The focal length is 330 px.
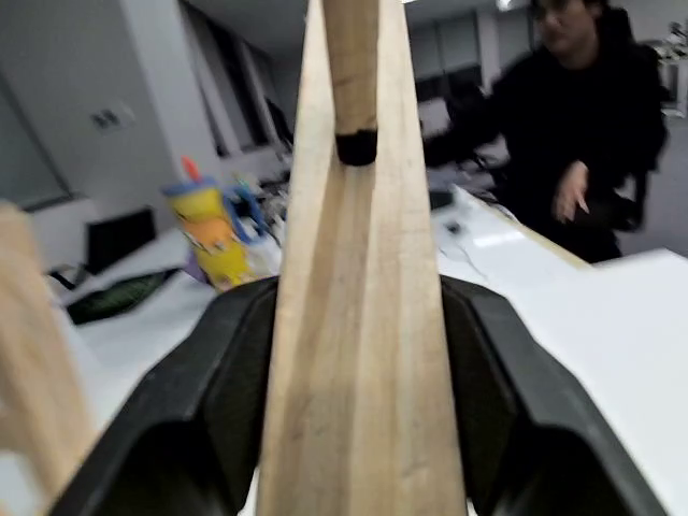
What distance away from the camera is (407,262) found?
88 millimetres

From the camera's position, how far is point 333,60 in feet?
0.257

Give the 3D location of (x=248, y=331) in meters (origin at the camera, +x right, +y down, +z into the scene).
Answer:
(-0.020, 0.012, 0.068)

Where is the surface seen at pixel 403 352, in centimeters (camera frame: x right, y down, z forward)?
(1.3, 1.8, 7.6)

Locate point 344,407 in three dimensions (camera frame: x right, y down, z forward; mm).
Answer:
(-1, 29, 71)

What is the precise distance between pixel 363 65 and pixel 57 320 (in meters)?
0.200

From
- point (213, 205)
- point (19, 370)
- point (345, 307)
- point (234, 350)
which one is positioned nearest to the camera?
point (234, 350)

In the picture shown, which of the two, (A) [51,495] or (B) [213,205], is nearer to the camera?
(A) [51,495]

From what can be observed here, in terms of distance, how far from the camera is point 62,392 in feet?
0.569

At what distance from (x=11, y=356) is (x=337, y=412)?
0.182 metres

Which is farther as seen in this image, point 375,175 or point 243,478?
point 375,175

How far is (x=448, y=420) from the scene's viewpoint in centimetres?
6.8

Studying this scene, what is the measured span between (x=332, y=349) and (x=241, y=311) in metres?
0.023

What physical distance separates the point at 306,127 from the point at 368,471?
0.336 ft

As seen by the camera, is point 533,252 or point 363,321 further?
point 533,252

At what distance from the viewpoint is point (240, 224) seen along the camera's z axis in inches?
22.62

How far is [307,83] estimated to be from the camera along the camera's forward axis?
0.391 feet

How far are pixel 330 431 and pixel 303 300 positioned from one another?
31 millimetres

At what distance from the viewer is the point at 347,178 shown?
0.101 metres

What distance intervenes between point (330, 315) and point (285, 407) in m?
0.023

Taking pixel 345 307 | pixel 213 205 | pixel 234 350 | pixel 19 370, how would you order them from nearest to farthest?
pixel 234 350 → pixel 345 307 → pixel 19 370 → pixel 213 205

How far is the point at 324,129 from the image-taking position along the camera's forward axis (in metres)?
0.110

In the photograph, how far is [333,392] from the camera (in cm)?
7.3
